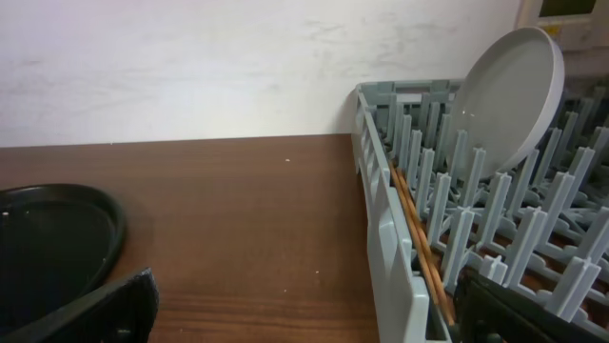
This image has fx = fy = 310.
Looking through the camera, point (x=238, y=228) is about 38.3 cm away.
The distance between the camera and point (x=565, y=265) comes out to 29.4 cm.
The estimated depth of point (x=333, y=125) from the camera is 61.1 cm.
Along the camera's viewing axis, point (x=198, y=92) is 59.1 cm out.
The distance of point (x=366, y=157) from point (x=198, y=92) is about 37.8 cm.
The distance from the camera to point (x=366, y=157) exceeds that to point (x=166, y=329) by 10.1 cm.
The distance between the lens and point (x=509, y=122) is 34.9 cm.
